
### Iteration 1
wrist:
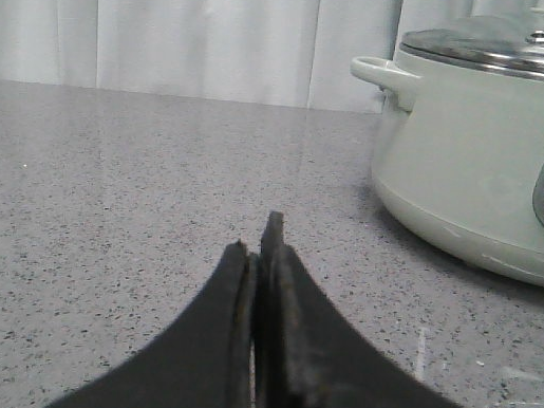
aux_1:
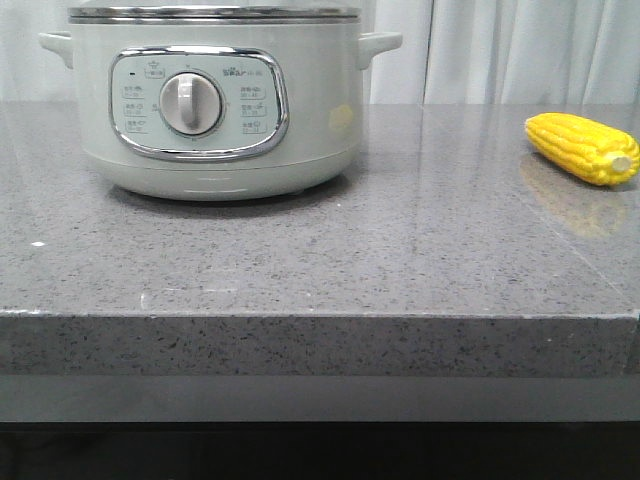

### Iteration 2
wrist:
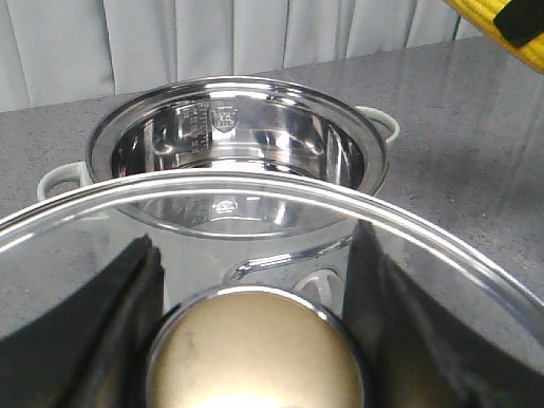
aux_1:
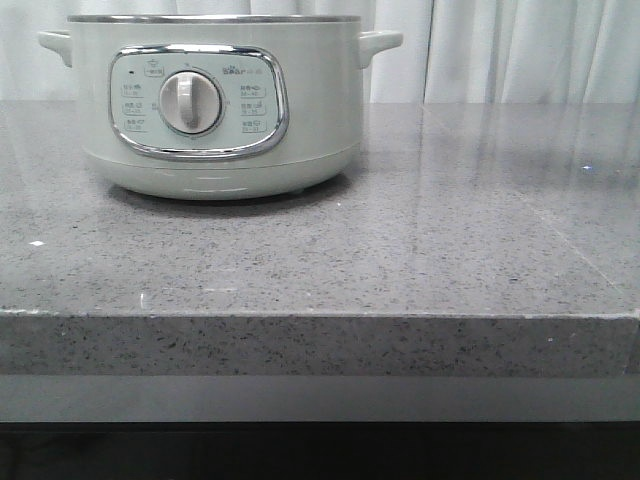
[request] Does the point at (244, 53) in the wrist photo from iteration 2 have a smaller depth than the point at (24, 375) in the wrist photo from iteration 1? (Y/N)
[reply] N
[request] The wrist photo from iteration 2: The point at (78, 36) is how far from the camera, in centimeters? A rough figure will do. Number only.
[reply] 68
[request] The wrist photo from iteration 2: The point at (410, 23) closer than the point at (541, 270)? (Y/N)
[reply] N
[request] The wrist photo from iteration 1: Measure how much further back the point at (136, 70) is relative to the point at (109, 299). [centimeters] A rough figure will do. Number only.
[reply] 46
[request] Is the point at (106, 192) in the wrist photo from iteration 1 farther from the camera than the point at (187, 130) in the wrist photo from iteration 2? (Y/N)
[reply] N
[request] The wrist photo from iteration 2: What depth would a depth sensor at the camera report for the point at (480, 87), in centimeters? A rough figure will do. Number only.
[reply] 84
